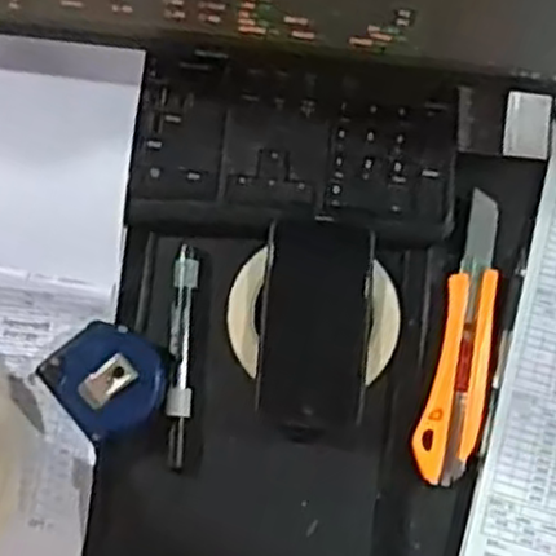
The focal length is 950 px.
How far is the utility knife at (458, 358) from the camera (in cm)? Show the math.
Edges: (495, 200), (431, 485)
True size across the line of sight ≈ 18.6 cm
Size in pixels = √((495 - 431)² + (485 - 200)²) = 292 px
Depth = focal length × true size / size in pixels = 950 × 18.6 / 292 = 60.5 cm
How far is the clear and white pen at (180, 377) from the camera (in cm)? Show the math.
Edges: (188, 244), (174, 470)
True size across the line of sight ≈ 14.5 cm
Size in pixels = √((188 - 174)² + (470 - 244)²) = 226 px
Depth = focal length × true size / size in pixels = 950 × 14.5 / 226 = 61.0 cm
